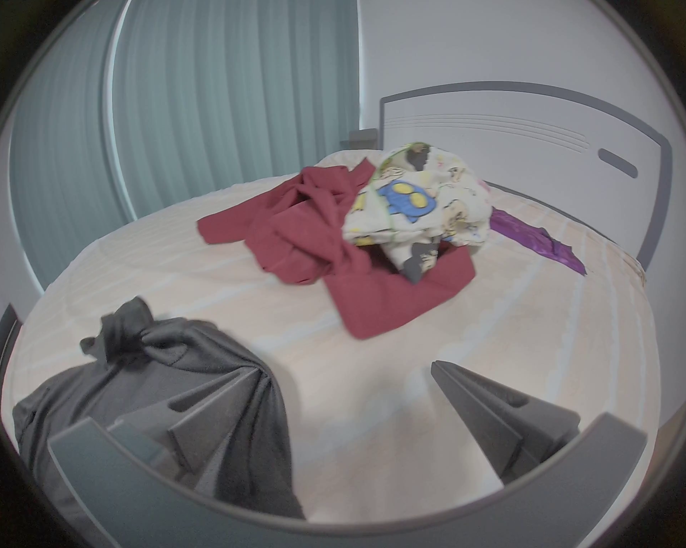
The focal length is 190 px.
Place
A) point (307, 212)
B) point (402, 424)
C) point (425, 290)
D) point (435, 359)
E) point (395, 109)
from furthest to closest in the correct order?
point (395, 109), point (307, 212), point (425, 290), point (435, 359), point (402, 424)

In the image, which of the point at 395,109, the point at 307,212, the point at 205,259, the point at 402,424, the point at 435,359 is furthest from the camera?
the point at 395,109

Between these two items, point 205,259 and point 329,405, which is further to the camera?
point 205,259

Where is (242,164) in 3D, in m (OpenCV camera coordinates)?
(-0.690, -0.753, 1.065)

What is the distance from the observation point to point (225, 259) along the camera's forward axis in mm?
228

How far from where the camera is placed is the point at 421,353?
0.117m

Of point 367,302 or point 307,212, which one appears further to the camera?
point 307,212

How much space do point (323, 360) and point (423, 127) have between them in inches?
44.59

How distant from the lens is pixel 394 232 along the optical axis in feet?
0.463

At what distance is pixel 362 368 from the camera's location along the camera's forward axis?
4.41 inches

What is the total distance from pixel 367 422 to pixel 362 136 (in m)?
1.582

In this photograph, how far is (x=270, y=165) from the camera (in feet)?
3.808

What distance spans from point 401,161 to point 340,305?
0.201 m

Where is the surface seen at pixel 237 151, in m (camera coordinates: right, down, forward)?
(-0.706, -0.820, 1.003)

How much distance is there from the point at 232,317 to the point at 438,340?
6.71 inches

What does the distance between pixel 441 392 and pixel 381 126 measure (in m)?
1.413

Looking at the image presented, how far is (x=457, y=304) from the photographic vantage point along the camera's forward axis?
0.151 metres

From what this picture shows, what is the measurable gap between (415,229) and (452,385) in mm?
111

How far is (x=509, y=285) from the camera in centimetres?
16.7

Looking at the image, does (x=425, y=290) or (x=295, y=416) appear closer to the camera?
(x=295, y=416)

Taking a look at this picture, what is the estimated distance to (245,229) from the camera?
0.854 feet

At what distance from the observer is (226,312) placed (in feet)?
0.499

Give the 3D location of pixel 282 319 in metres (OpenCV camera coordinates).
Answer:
(-0.050, 0.037, 0.147)
